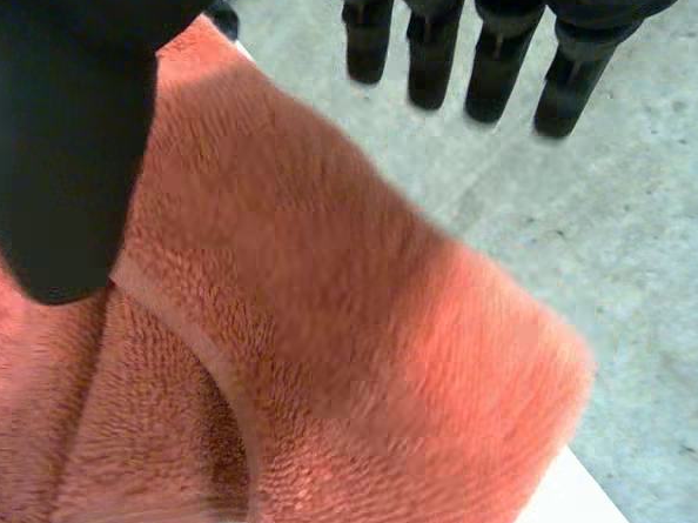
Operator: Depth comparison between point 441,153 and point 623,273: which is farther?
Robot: Ranking point 441,153 and point 623,273 by depth, the farther comes out as point 441,153.
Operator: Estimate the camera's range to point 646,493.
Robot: Along the camera's viewing axis, point 646,493 is 54.2 cm out.
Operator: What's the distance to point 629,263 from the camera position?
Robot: The distance between the camera and point 629,263 comes out to 54.9 cm.
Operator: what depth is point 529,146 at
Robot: The distance from the camera to point 529,146 is 60.4 cm.
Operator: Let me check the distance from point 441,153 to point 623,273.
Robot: The distance separating point 441,153 and point 623,273 is roughly 28.2 cm.
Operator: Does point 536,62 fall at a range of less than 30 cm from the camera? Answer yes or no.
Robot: No.
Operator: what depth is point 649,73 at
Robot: The picture puts point 649,73 at a depth of 53.7 cm.
